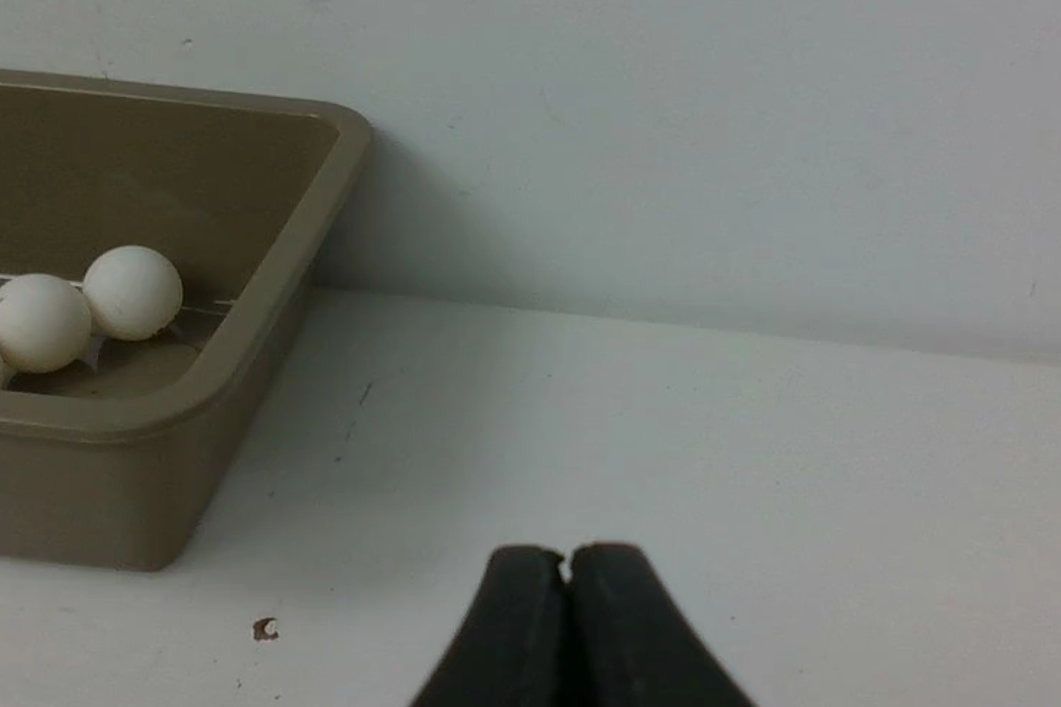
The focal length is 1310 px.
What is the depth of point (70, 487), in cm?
41.6
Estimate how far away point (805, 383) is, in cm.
55.8
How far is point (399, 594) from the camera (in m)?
0.449
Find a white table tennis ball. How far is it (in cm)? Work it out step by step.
Position in the image: (132, 282)
Opposite edges: (91, 313), (176, 270)
Span in the image = sqrt((176 - 91)^2 + (313 - 270)^2) = 95 px
Real span: about 3.8 cm
Depth = focal length * real span / span in the image = 1310 * 3.8 / 95 = 52.4 cm
